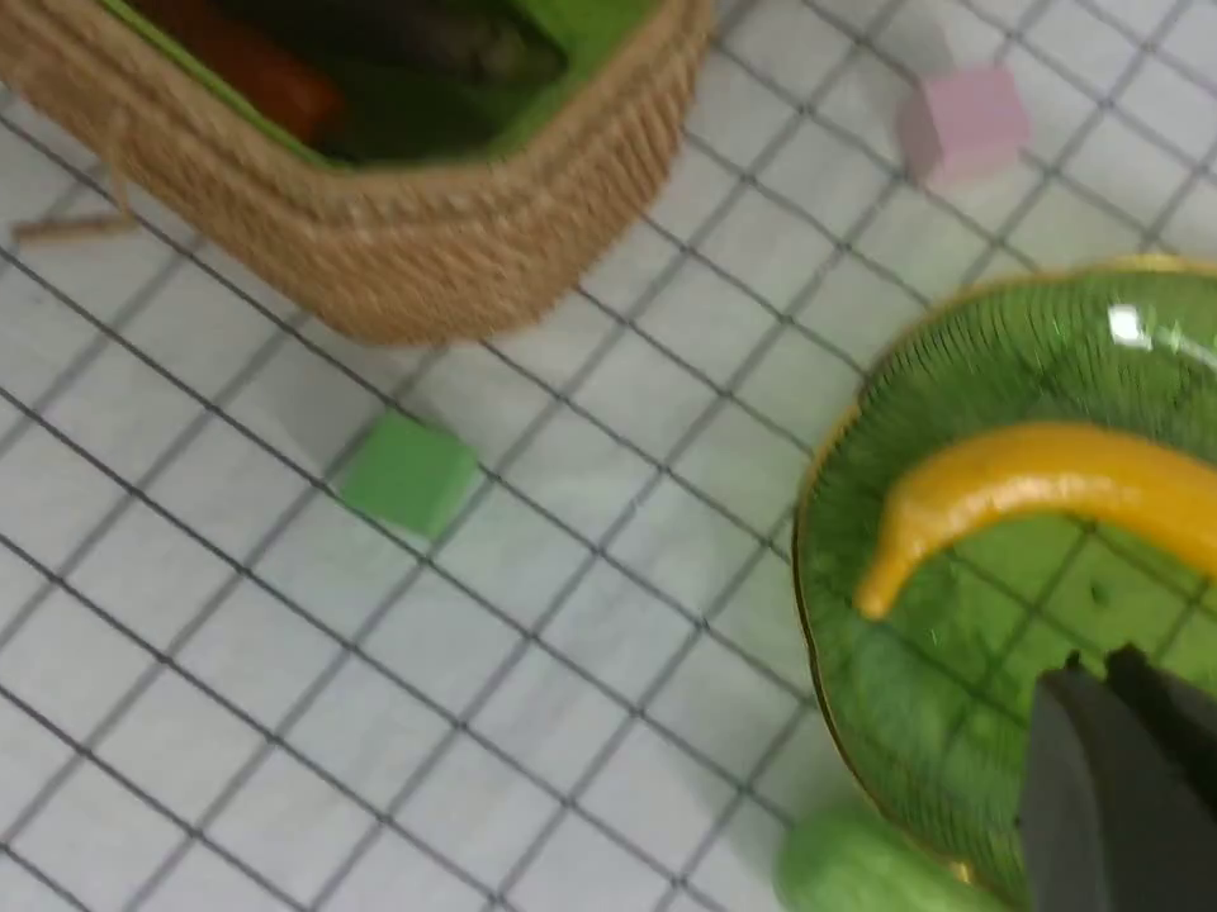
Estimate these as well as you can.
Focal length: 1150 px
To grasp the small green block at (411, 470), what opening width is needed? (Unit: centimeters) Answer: 3.8 centimetres
